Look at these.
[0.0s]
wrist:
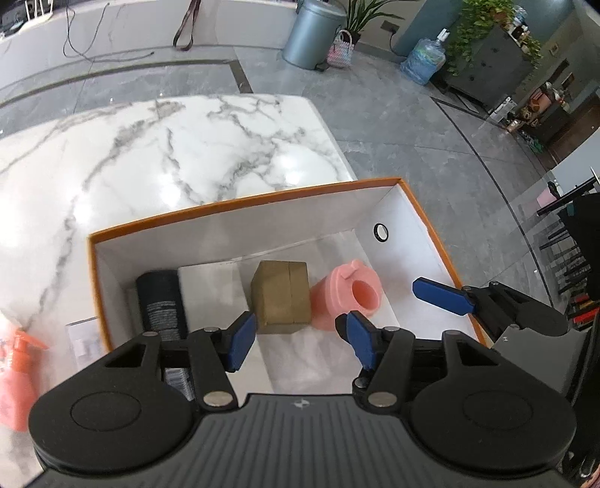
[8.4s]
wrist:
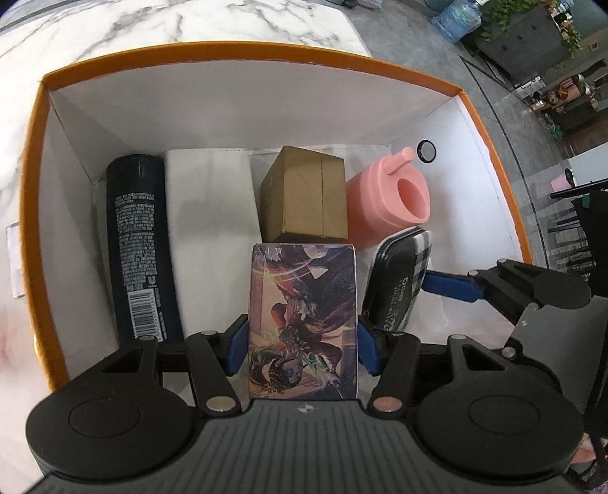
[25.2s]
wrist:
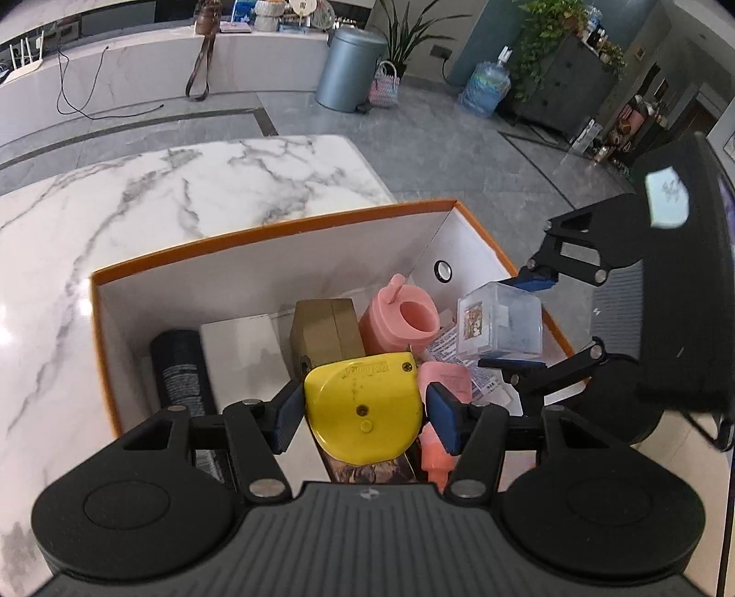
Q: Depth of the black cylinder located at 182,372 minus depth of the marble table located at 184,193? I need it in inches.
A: Estimated -5.3 inches.
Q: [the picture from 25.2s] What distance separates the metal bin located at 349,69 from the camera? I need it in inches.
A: The metal bin located at 349,69 sits about 50.1 inches away.
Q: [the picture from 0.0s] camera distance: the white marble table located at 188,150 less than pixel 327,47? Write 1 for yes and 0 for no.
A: 1
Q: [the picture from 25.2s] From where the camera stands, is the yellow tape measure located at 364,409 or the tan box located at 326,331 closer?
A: The yellow tape measure is closest.
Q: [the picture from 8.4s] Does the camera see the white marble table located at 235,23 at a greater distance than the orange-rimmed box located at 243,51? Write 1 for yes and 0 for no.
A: 1
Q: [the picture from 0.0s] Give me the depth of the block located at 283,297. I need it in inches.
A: Estimated at 9.5 inches.
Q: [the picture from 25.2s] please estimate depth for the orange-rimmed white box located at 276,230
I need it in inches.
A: It's about 8.4 inches away.
